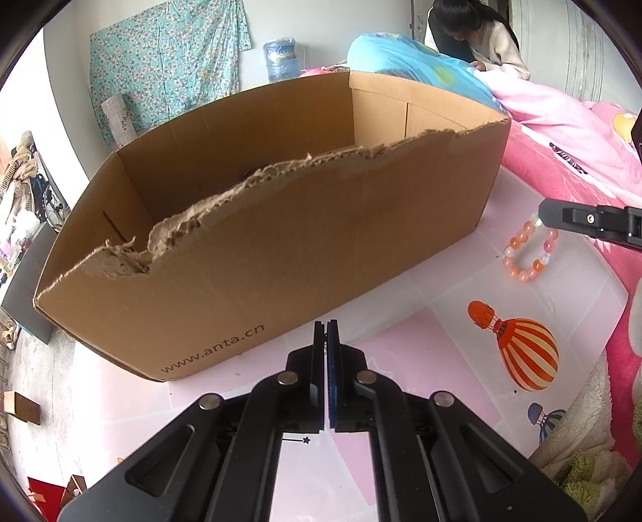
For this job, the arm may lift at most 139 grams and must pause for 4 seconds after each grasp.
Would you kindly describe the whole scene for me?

A large open cardboard box with a torn edge sits on a pale pink and white surface printed with hot-air balloons, with a beaded bracelet to its right. Behind it are pink and blue bedding, a dark-haired person leaning over, a blue water bottle and a patterned teal cloth on the wall. Black gripper jaws reach in from the bottom of the view.

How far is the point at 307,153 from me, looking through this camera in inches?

11.6 inches

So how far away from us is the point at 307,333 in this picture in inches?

6.2 inches

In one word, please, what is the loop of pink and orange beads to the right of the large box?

Bracelet

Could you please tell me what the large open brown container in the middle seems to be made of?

Corrugated cardboard

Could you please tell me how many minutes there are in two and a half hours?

150 minutes

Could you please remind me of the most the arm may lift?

139 grams

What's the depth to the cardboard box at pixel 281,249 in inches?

4.0 inches

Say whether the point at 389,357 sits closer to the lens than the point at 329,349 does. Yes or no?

no

